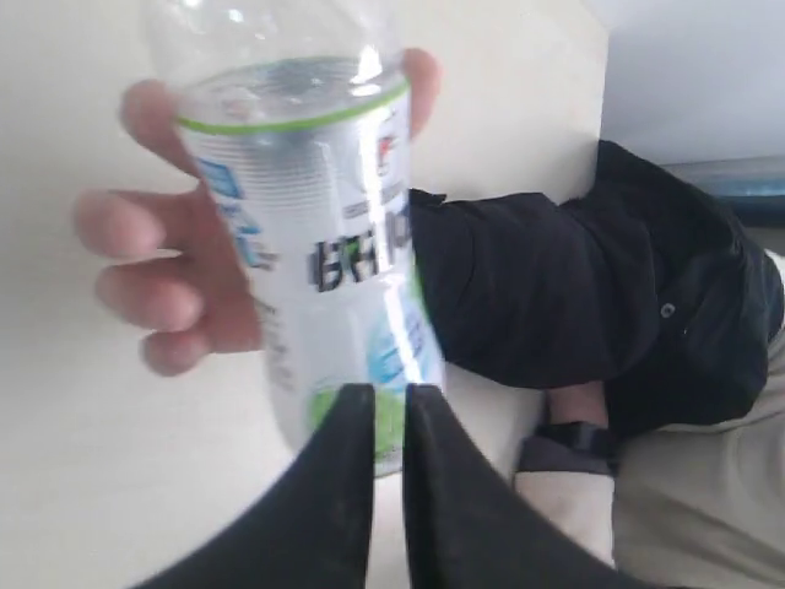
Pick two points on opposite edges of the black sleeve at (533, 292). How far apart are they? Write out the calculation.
Actual size ≈ 14.8 cm
Edges: (531, 387), (537, 194)
Size in the image = √((537 - 531)² + (387 - 194)²) = 193 px
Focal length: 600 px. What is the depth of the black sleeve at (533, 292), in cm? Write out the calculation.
Depth = focal length · actual size / size in the image = 600 · 14.8 / 193 = 46.0 cm
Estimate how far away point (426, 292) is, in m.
0.364
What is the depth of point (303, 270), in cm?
14.8
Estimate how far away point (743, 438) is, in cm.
61.2
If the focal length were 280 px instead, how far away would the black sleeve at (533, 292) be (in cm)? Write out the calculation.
Depth = focal length · actual size / size in the image = 280 · 14.8 / 193 = 21.5 cm
